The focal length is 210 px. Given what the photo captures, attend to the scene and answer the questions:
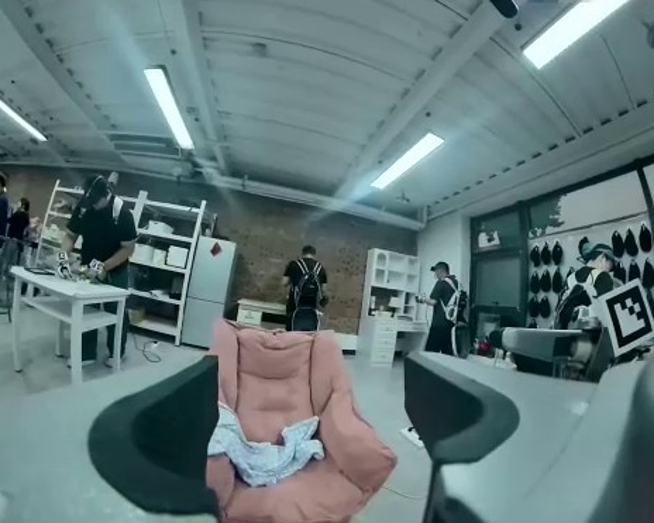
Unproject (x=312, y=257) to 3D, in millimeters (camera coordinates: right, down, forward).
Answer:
(-194, -56, 2811)

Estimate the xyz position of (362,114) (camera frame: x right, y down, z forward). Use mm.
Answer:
(399, -1541, 1975)

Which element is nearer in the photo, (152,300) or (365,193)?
(152,300)

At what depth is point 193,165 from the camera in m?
2.773

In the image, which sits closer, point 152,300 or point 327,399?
point 327,399

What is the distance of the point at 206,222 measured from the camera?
3.008 m

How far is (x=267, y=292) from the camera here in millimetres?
3381

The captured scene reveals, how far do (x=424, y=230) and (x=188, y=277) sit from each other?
426.7 cm

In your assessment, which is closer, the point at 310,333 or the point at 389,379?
the point at 310,333

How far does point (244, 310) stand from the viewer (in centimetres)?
272.0

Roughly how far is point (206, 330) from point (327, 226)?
2580 mm

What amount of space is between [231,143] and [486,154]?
338.8 cm

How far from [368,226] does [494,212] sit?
2.204 m

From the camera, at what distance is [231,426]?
1.817ft

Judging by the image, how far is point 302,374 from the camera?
38.44 inches

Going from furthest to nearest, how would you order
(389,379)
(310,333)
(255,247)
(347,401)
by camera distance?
(255,247) > (389,379) > (310,333) > (347,401)

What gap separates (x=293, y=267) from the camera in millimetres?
2701

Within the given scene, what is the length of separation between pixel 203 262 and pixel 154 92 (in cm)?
206.1

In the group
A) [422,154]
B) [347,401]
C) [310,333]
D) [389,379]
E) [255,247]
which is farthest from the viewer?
[255,247]

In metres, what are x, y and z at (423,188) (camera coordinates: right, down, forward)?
(1.610, -1.201, 3.296)

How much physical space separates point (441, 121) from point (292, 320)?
9.038 feet

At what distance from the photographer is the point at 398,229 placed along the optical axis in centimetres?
423.9

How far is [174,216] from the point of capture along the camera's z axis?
287.8cm
